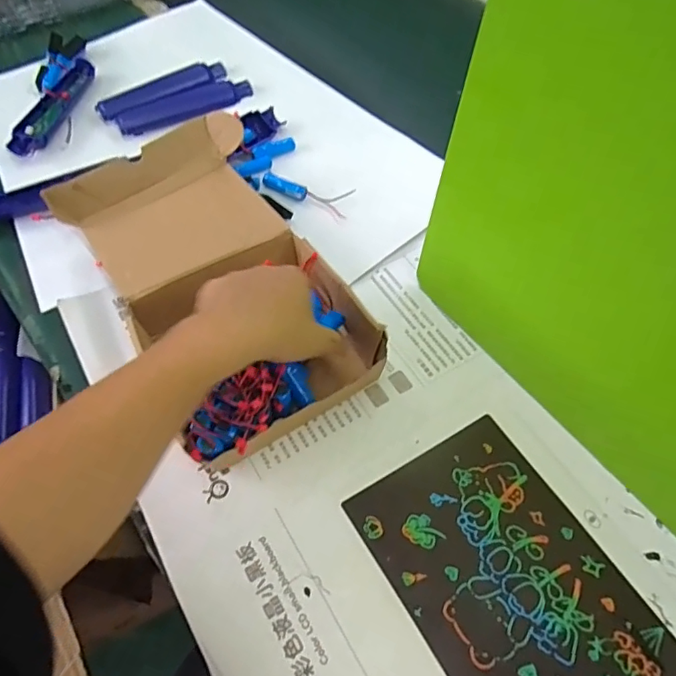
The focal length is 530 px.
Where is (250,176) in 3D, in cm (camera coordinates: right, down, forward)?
(-9.4, -17.3, 56.6)

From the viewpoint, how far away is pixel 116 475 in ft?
0.931

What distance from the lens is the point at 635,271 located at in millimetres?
508

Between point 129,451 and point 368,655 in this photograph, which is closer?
point 129,451

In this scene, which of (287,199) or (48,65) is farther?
(48,65)

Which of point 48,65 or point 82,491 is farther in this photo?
point 48,65

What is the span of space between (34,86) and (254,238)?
0.388 metres

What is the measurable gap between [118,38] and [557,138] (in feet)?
1.879

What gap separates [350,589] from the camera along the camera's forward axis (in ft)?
1.201

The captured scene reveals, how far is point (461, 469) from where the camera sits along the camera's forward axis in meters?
0.417

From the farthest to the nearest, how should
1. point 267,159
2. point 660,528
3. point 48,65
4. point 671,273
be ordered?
1. point 48,65
2. point 267,159
3. point 671,273
4. point 660,528

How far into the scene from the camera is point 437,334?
1.596 feet

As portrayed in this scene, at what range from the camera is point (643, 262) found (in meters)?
0.503

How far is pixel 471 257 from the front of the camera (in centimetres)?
57.3

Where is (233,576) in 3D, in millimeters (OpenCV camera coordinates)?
(-73, 165, 367)

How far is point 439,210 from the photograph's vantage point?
1.853 ft

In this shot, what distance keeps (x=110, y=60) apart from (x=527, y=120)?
518 millimetres

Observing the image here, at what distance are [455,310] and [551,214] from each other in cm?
13.7

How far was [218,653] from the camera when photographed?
34.2cm

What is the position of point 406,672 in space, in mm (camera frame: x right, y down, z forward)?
(44, 215, 339)

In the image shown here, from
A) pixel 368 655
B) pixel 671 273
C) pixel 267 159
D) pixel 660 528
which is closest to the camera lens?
pixel 368 655

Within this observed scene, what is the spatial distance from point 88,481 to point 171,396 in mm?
61

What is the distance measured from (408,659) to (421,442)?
152mm
